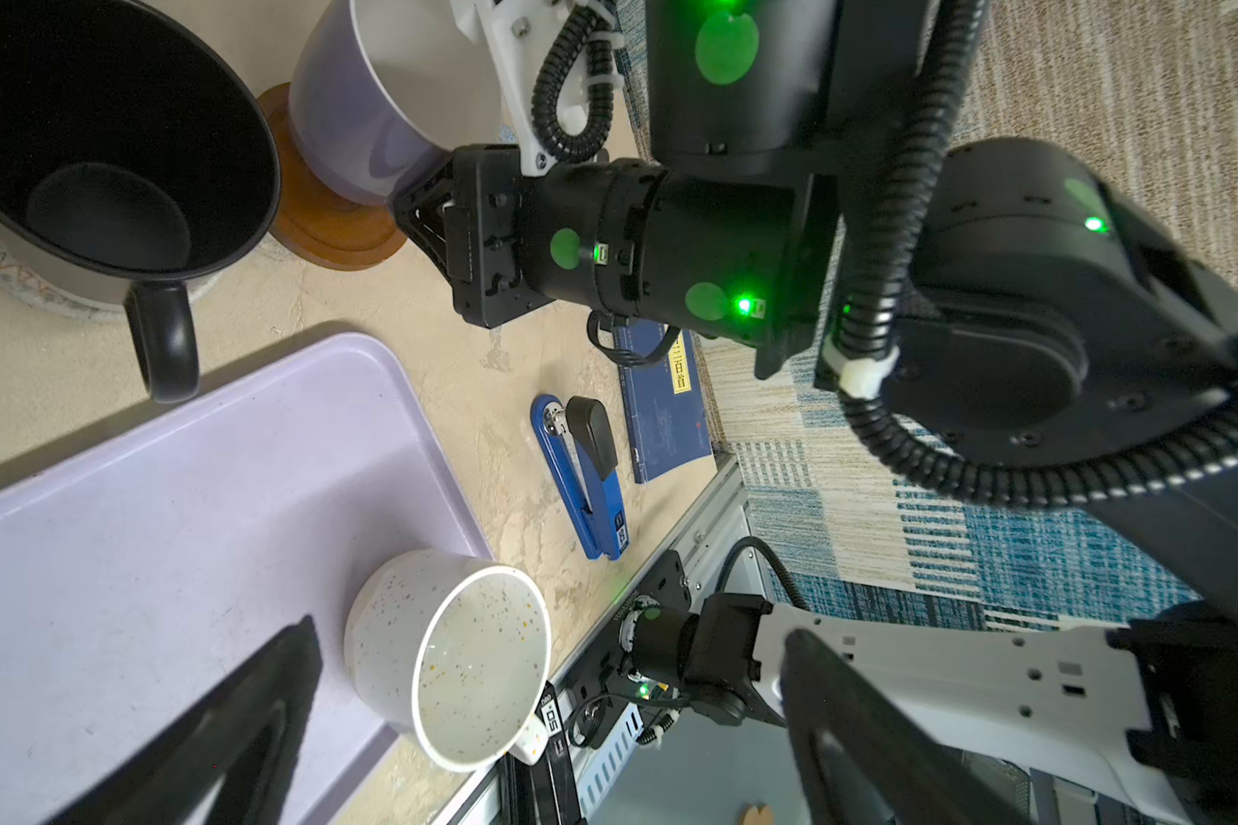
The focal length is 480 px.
Which vertical direction in the frame gets the speckled white cup at [411, 648] over to the wooden coaster at [344, 236]?
up
Which way, right or left, should the speckled white cup at [411, 648] be shifted to be centred horizontally in the image?
right
